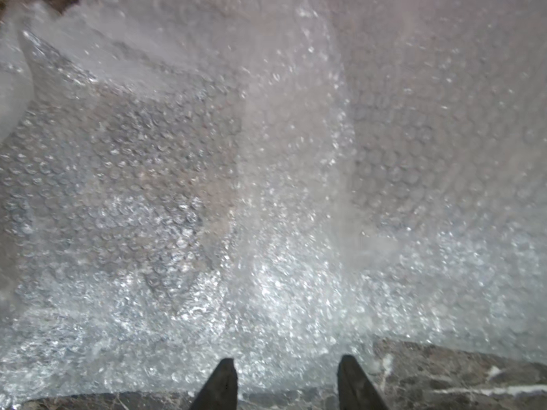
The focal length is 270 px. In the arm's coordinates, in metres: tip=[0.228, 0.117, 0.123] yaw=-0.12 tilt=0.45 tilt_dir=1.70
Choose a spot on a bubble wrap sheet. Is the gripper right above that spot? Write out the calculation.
Bubble wrap sheet: pixel (284, 173)
Going straight down, the gripper lands at: (305, 285)
Gap right in the image ≈ -0.017 m
Gap up in the image ≈ 0.081 m
Image right, in the arm's axes = (cos(yaw), sin(yaw)) = (cos(-0.12), sin(-0.12)) = (0.993, -0.120)
Image up, in the arm's axes = (-sin(yaw), cos(yaw)) = (0.120, 0.993)
Move = gap right * image right + gap up * image up = -0.017 * (0.993, -0.120) + 0.081 * (0.120, 0.993) = (-0.007, 0.082) m
Goal = tip + move = (0.228, 0.117) + (-0.007, 0.082) = (0.221, 0.199) m
Length of the move = sqrt((-0.007)^2 + 0.082^2) = 0.082 m
Lined up (within 0.02 m)? 0.082 >= 0.02, so no
